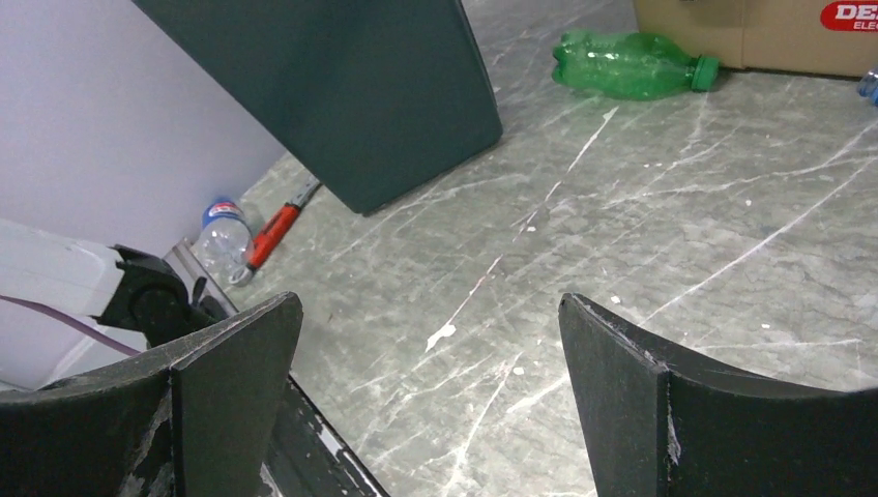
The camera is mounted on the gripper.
L/R of the green bottle w.r.t. gripper = right
camera-to-green bottle distance (cm) = 45.2
